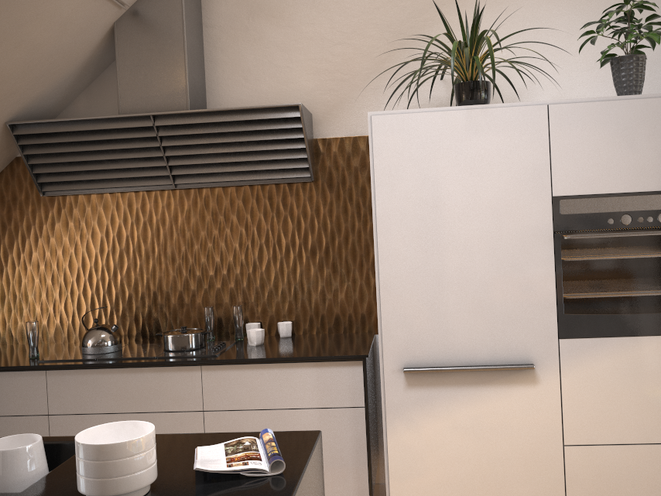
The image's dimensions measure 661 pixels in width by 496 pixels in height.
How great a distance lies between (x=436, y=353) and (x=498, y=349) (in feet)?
0.85

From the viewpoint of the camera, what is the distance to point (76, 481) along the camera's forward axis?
69.4 inches

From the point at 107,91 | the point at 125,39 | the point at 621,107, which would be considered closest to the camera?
the point at 621,107

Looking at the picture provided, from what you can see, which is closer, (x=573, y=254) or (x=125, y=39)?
(x=573, y=254)

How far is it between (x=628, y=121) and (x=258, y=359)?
192 centimetres

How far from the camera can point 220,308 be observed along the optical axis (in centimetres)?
383

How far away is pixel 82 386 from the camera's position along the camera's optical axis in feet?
10.8

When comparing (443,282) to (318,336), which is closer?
(443,282)

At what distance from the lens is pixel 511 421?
2.90 meters

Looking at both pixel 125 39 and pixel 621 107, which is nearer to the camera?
pixel 621 107

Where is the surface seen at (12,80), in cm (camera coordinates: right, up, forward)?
(-152, 80, 330)

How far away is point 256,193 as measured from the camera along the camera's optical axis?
3780 mm

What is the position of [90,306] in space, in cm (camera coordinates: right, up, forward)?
(-135, -33, 392)

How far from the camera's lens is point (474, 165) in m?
2.87

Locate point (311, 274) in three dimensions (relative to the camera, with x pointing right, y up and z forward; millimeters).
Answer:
(-103, -144, 3764)

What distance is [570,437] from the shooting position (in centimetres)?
287

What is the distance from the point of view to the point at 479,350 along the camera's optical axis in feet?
9.51

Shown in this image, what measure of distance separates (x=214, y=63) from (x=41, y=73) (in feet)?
2.88

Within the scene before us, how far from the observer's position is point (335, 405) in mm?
3168

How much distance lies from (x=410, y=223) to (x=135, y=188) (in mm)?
1692

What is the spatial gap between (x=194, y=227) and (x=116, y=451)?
234 centimetres

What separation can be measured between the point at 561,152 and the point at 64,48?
7.91 feet

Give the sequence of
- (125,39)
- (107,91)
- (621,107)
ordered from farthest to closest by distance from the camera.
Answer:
(107,91) → (125,39) → (621,107)
